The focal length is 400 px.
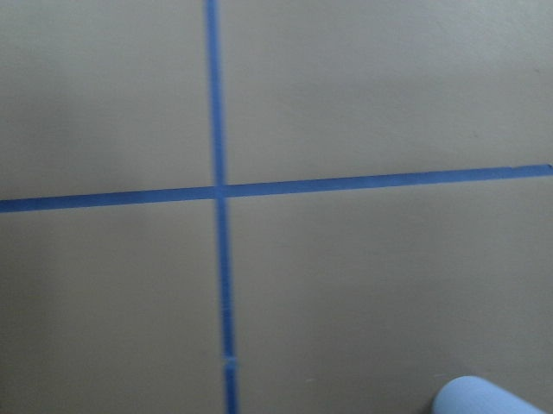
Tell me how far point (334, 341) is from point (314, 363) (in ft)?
0.075

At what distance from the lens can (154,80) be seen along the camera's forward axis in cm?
30.5

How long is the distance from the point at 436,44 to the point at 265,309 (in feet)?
0.803

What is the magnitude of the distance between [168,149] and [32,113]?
0.106m

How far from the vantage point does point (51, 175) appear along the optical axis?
11.95 inches

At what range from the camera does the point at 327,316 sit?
12.29 inches

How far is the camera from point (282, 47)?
1.010 ft

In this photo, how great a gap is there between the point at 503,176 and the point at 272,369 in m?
0.235

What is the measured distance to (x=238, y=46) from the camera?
307 mm

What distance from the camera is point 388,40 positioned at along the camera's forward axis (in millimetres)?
310

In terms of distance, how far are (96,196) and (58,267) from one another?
6.2 cm

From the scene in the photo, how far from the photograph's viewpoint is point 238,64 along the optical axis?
307mm

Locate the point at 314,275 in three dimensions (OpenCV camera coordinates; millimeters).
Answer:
(29, 51, 311)

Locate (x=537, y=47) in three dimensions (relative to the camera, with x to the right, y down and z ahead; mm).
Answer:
(205, -128, 314)

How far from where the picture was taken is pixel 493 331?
0.317 metres

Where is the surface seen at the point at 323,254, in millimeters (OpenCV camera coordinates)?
(36, 35, 311)

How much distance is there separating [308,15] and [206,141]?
0.124 m

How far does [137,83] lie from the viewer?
30.5 cm
